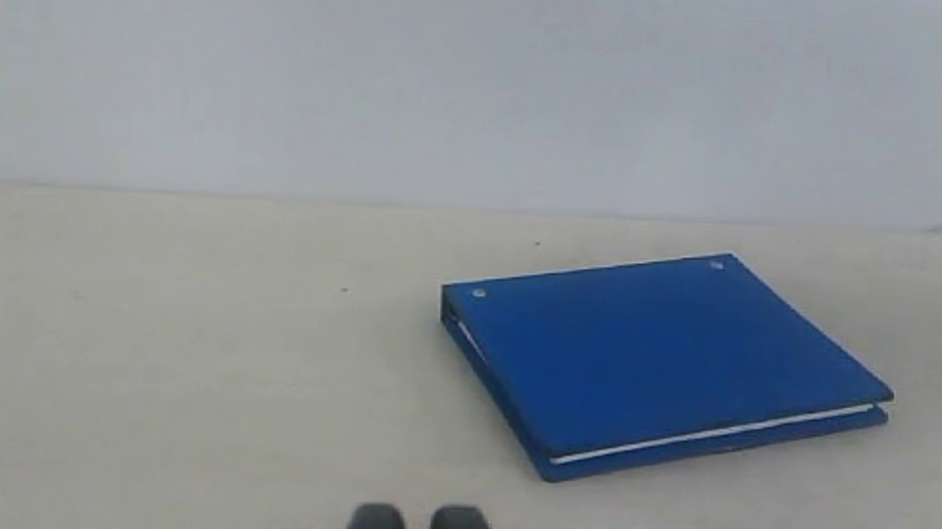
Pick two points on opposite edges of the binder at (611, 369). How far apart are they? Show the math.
Physical size ≈ 19.2 cm
Edges: (482, 383), (840, 345)
Size in the image = √((840 - 482)² + (383 - 345)²) = 360 px
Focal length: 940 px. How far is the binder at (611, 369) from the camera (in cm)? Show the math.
Depth = focal length · physical size / size in the image = 940 · 19.2 / 360 = 50.1 cm
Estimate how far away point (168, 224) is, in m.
0.653
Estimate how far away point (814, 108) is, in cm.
64.1
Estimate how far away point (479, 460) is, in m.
0.439
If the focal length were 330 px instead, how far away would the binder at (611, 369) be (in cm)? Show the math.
Depth = focal length · physical size / size in the image = 330 · 19.2 / 360 = 17.6 cm
